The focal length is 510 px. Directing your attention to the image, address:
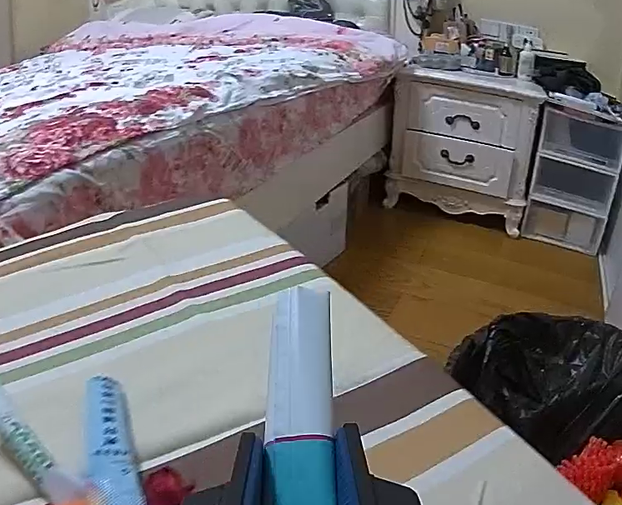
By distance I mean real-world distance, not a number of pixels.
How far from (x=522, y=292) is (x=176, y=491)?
5.001 ft

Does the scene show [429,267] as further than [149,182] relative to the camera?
Yes

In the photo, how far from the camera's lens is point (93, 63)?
1.520m

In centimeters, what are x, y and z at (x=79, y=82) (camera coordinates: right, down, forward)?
(-57.1, -44.2, 114.6)

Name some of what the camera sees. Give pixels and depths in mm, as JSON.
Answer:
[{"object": "bin", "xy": [549, 377], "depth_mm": 416}, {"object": "floral cover", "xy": [122, 112], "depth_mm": 798}, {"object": "white nightstand", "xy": [466, 136], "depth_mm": 1743}]

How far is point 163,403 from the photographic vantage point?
0.242 m

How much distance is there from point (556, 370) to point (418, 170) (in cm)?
151.8

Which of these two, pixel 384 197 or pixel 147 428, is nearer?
pixel 147 428

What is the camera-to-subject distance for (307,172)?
1.327 metres

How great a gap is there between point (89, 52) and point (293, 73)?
1.210 metres

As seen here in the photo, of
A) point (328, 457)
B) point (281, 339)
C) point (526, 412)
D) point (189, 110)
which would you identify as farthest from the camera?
point (189, 110)

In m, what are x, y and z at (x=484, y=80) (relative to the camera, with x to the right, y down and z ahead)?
(0.615, -0.627, 1.687)

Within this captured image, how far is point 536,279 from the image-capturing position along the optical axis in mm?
1585

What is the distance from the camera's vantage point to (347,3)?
2.043 meters

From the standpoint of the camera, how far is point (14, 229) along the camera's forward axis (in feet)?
1.811

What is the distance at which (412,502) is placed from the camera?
0.087 meters

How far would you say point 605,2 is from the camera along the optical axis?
1657 millimetres

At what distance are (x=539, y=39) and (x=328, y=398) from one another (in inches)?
85.87
